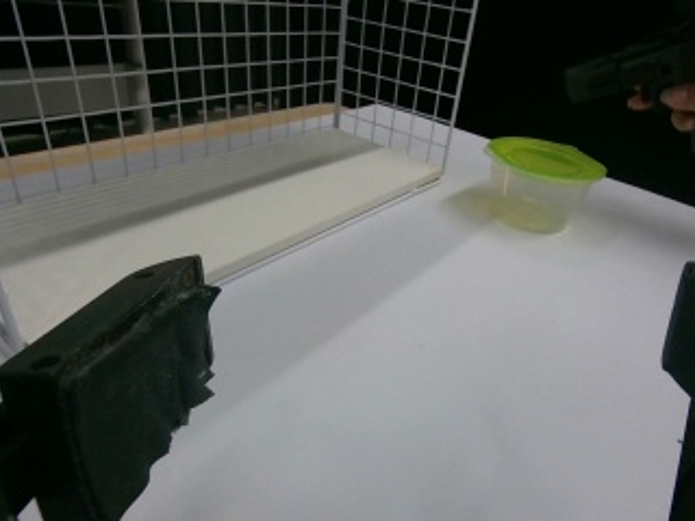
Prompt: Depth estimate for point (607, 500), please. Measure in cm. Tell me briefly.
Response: 20.1 centimeters.

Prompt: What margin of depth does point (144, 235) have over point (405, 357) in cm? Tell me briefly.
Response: Point (144, 235) is farther by 5.9 centimeters.

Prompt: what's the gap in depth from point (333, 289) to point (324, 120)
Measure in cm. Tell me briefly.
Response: 31.1 centimeters.

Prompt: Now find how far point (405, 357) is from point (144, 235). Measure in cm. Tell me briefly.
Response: Estimated: 19.3 centimeters.

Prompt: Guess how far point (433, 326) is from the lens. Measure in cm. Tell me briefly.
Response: Looks like 29.7 centimeters.

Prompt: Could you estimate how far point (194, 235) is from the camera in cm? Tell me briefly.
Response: It's 33.7 centimeters away.

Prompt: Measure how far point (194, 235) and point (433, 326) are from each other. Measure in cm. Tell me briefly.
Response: 17.5 centimeters

